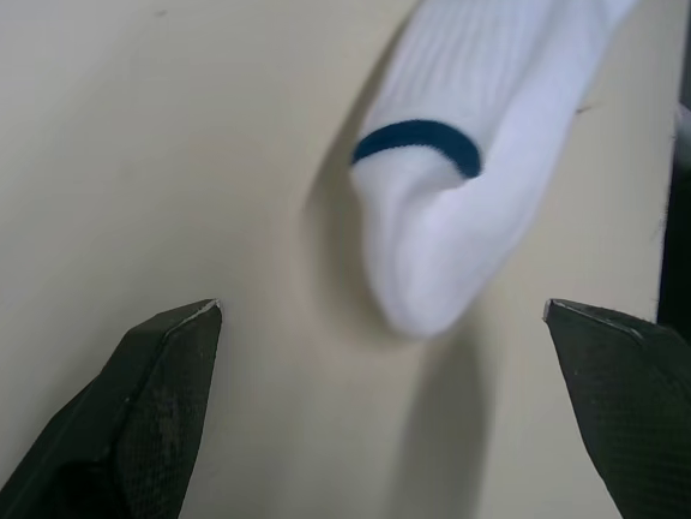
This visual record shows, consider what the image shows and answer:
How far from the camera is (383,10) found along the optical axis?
0.15 m

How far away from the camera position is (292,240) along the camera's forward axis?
0.387 feet

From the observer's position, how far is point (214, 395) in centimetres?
9.9

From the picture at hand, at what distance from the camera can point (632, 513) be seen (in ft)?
0.23

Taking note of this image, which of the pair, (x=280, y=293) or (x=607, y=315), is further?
(x=280, y=293)

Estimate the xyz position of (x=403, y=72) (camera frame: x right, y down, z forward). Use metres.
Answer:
(0.017, -0.053, 0.136)

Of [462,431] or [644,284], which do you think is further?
[644,284]

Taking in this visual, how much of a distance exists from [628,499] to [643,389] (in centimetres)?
1.9

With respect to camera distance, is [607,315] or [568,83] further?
[568,83]

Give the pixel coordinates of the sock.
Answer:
(462, 161)

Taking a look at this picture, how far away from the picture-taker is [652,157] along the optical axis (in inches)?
6.88

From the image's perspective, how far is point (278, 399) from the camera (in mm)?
104

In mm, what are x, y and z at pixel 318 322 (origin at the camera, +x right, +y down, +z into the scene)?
(-6, 15, 113)

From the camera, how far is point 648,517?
2.67 inches

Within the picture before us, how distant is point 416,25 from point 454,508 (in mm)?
135

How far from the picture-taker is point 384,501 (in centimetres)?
10.4

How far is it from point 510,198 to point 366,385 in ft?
0.20

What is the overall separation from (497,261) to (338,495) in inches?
2.69
